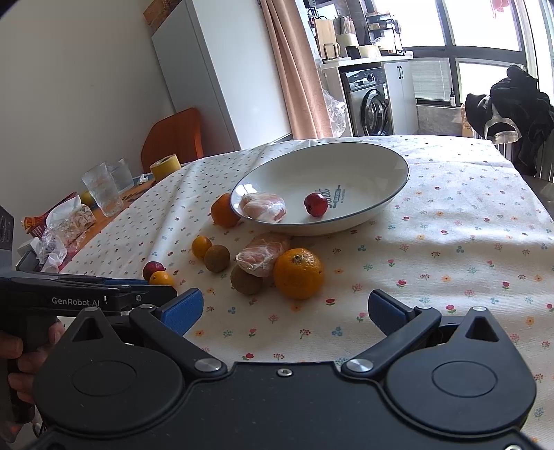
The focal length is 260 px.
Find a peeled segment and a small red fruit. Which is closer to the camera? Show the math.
Peeled segment: at (264, 206), depth ~ 23.5 cm
Small red fruit: at (316, 204), depth ~ 26.5 cm
Comparison: 23.5 < 26.5
Answer: peeled segment
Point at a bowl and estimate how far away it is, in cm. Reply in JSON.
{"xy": [381, 207], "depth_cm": 21.2}
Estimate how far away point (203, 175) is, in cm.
53.4
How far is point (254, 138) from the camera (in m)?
1.138
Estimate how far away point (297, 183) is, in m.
0.349
